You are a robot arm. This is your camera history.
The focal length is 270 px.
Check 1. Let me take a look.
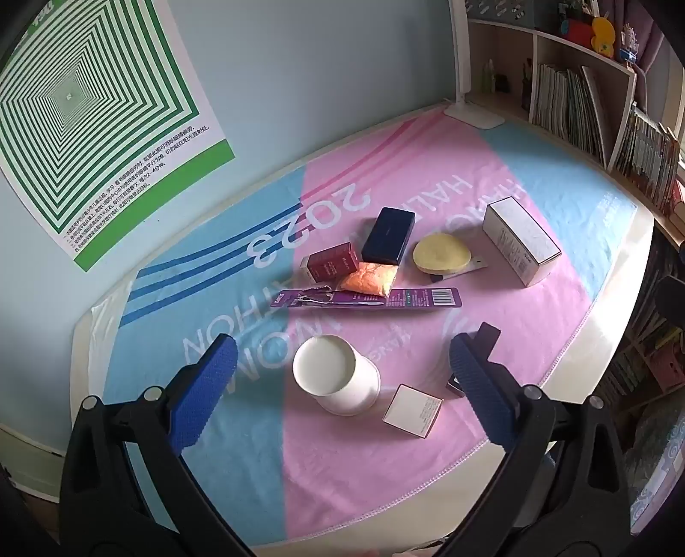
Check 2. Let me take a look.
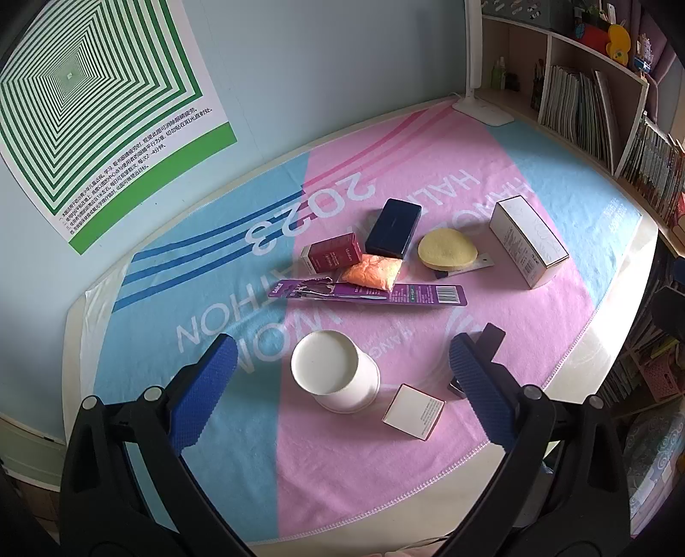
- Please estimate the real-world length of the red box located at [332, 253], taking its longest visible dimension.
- The longest side of the red box located at [332, 253] is approximately 7.6 cm.
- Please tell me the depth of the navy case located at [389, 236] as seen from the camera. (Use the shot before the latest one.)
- From the lens, the navy case located at [389, 236] is about 34.5 cm away.
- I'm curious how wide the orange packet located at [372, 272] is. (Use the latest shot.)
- The orange packet located at [372, 272] is approximately 5.5 cm in width.
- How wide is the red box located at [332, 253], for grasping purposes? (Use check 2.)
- A gripper closing on the red box located at [332, 253] needs an opening of about 4.1 cm.
